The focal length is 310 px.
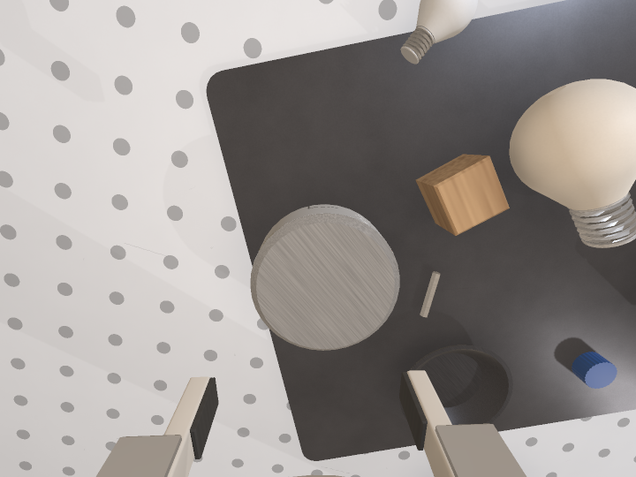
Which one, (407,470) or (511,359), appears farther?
(407,470)

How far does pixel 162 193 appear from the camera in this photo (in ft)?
0.628

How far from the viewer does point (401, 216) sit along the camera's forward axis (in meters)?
0.196

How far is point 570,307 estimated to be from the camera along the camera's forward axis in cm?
21.9

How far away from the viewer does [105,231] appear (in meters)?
0.198

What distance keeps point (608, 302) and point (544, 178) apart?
0.137 m

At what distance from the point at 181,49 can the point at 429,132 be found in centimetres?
14.7

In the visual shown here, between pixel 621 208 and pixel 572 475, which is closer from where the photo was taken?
pixel 621 208

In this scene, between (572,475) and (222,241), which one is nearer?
(222,241)

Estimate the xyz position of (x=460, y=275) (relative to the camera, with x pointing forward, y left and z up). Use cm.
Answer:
(20.9, -9.7, -2.5)

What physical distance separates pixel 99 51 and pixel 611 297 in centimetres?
35.9

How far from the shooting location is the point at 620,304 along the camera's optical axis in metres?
0.219

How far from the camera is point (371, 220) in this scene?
0.197 m

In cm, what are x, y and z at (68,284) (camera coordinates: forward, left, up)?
(20.8, 16.8, -3.1)

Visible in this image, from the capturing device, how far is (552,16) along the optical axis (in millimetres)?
166

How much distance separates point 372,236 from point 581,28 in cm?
16.1

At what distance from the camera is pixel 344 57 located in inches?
6.67
